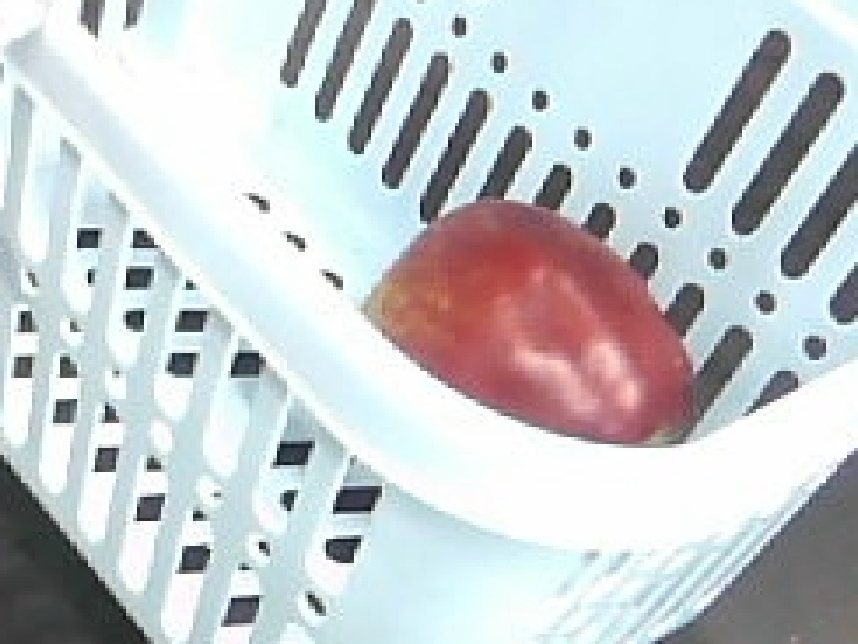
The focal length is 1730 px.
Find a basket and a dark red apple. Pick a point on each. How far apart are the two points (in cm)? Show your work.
Basket: at (337, 22), depth: about 49.4 cm
Dark red apple: at (499, 299), depth: about 40.3 cm
Offset across the image: about 9.7 cm
Depth offset = 49.4 - 40.3 = 9.1 cm
Total distance = sqrt(offset across the image^2 + depth offset^2) = sqrt(9.7^2 + 9.1^2) = 13.3 cm
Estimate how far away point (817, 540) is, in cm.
47.9
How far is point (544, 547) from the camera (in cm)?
28.7
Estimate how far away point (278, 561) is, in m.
0.329
